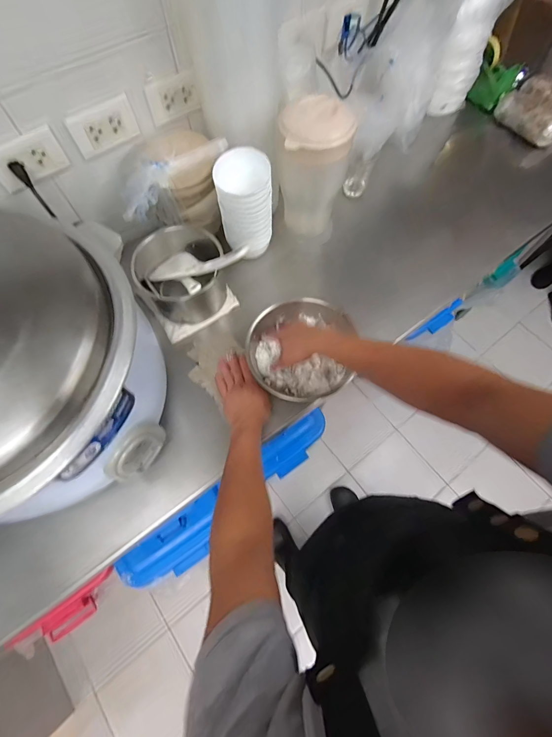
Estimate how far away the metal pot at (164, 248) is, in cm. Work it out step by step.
Endpoints: (179, 224), (179, 324)
Physical size: about 20.5 cm
Size in pixels = 324 - 224 = 100 px
Focal length: about 320 px
Depth = focal length * physical size / size in pixels = 320 * 20.5 / 100 = 65.6 cm
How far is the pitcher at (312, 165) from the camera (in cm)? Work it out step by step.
Endpoints: (325, 94), (293, 232)
Physical size: about 29.3 cm
Size in pixels = sqrt((325 - 293)^2 + (232 - 94)^2) = 142 px
Depth = focal length * physical size / size in pixels = 320 * 29.3 / 142 = 66.0 cm
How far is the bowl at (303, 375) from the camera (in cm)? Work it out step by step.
Endpoints: (247, 332), (356, 332)
Physical size: about 20.4 cm
Size in pixels = 356 - 247 = 109 px
Depth = focal length * physical size / size in pixels = 320 * 20.4 / 109 = 59.9 cm
